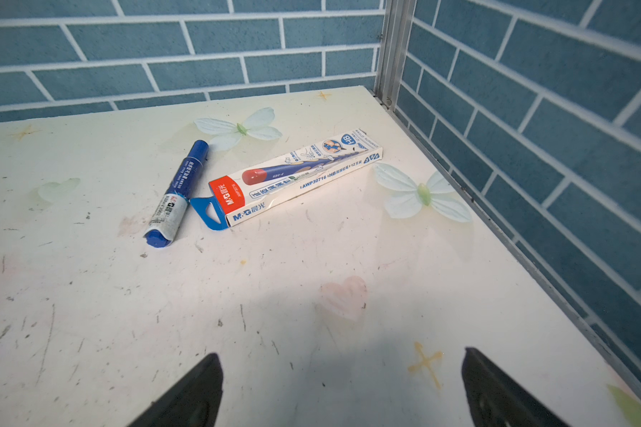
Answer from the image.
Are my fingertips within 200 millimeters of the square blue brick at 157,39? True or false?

false

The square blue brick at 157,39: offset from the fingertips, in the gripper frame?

229 millimeters left, 143 millimeters up and 303 millimeters forward

